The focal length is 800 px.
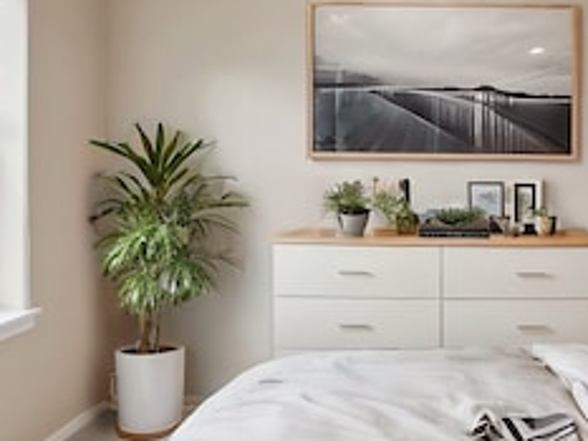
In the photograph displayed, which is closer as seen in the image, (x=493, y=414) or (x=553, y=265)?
(x=493, y=414)

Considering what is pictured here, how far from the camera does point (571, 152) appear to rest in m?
4.01

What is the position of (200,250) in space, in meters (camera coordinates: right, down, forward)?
(-0.46, 0.15, 4.38)

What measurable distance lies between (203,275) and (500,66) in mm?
1837

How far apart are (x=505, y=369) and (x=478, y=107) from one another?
1.85 meters

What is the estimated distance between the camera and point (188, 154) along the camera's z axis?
13.8ft

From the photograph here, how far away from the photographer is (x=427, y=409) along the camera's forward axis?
7.43 ft

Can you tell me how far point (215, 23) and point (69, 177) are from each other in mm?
1070

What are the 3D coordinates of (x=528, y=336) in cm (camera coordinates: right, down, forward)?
(111, 55, 369)

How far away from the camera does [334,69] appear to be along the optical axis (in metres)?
4.21

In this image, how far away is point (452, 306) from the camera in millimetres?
3733

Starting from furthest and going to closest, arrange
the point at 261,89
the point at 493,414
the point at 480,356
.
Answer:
the point at 261,89 > the point at 480,356 > the point at 493,414

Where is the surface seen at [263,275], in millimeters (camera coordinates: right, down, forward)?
(-135, 282, 4368)

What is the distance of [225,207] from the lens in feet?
14.3

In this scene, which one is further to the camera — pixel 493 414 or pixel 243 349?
pixel 243 349

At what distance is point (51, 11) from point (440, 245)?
210 centimetres

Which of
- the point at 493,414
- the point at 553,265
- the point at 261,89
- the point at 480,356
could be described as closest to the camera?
the point at 493,414

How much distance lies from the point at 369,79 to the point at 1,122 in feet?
5.66

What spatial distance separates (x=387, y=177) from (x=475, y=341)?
1.00 metres

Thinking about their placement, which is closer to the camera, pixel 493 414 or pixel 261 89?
pixel 493 414

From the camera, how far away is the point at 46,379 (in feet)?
12.8

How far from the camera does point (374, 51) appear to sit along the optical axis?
416 centimetres

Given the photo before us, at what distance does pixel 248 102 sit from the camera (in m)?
4.32
